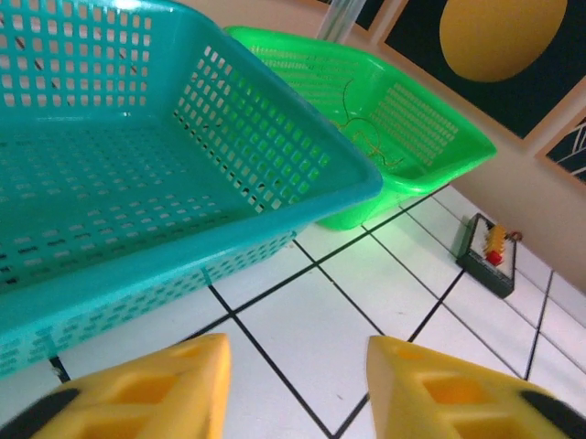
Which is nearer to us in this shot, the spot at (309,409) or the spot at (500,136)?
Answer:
spot at (309,409)
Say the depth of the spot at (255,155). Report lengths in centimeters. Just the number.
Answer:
31
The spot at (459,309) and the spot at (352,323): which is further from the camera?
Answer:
spot at (459,309)
